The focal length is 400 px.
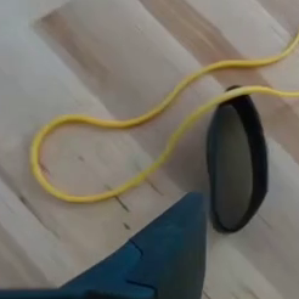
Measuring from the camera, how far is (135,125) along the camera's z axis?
0.540 feet

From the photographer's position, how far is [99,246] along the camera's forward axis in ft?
0.501

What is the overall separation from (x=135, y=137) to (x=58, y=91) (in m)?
0.036

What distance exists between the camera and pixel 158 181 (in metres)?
0.159

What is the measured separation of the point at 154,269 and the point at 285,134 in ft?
0.390

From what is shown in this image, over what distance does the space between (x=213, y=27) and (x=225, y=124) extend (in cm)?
5.0

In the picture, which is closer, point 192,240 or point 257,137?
point 192,240

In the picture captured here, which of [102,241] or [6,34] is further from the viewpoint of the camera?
[6,34]

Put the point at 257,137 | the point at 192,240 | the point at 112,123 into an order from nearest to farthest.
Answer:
the point at 192,240 → the point at 257,137 → the point at 112,123

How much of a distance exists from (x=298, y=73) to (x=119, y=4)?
86 mm

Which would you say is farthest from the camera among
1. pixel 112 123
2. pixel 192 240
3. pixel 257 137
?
pixel 112 123

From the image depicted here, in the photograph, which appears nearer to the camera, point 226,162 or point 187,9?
point 226,162

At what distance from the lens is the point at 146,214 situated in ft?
0.510

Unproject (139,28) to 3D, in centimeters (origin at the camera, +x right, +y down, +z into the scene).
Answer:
(-0.4, -5.3, 17.6)

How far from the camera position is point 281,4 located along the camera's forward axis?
0.591 feet

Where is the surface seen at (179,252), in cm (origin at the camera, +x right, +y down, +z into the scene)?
(0.5, 1.8, 6.9)

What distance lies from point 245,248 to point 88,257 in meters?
0.059

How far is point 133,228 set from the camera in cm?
15.4

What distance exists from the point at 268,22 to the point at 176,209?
12.5 centimetres

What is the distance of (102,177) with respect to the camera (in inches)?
6.26

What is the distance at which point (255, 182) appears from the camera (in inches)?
5.54

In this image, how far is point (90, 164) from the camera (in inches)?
6.31

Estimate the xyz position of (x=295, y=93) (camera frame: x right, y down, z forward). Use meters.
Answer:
(0.066, -0.025, 0.168)
